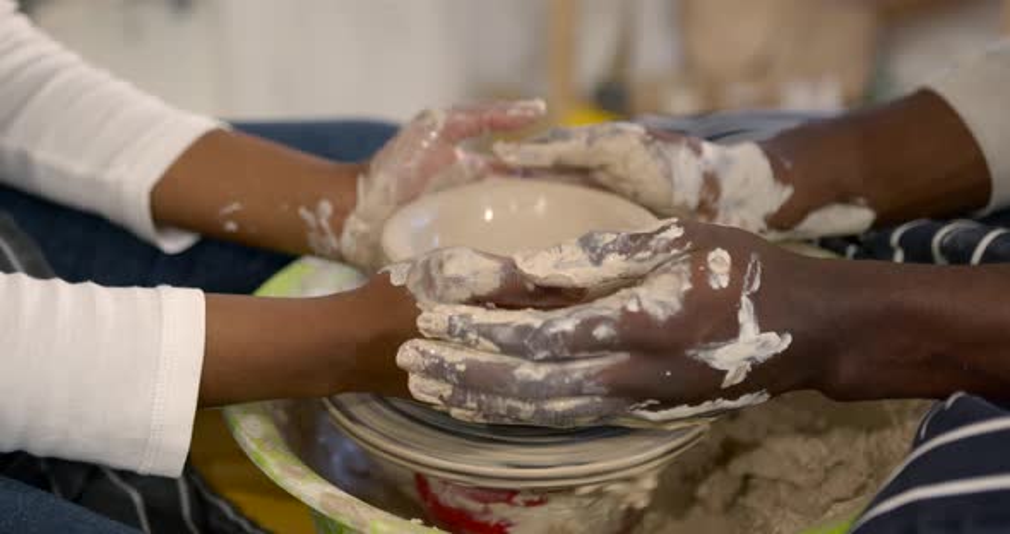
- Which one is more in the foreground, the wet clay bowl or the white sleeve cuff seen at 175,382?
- The white sleeve cuff.
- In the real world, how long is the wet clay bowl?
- Approximately 14.1 centimetres.
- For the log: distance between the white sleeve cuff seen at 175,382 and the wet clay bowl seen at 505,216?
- Approximately 21.7 centimetres.
